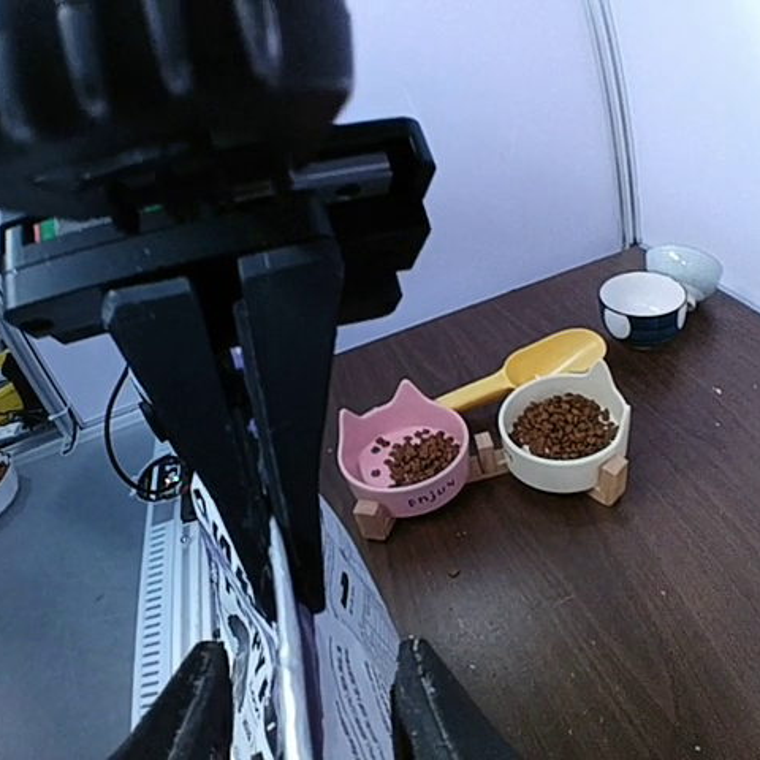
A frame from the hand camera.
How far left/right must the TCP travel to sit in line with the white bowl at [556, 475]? Right by 216 millimeters.
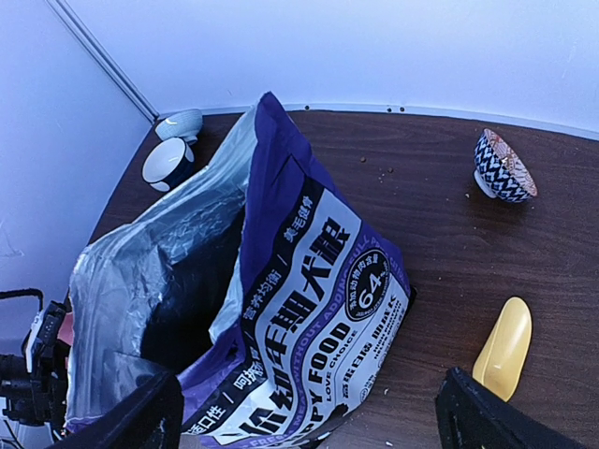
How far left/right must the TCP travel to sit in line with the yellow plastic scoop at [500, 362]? Right by 216 millimeters.
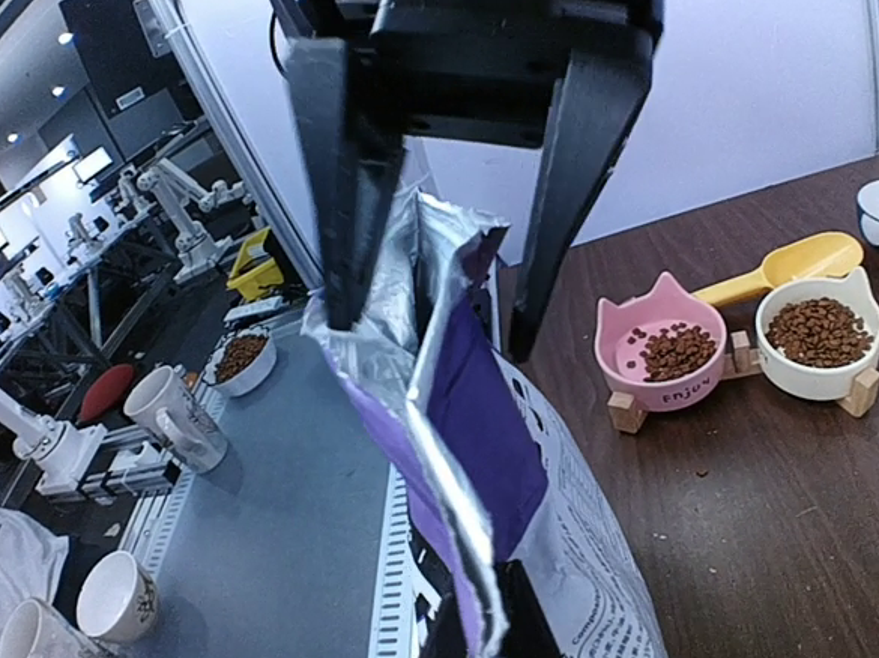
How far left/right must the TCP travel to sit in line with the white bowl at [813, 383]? Right by 279 millimeters.
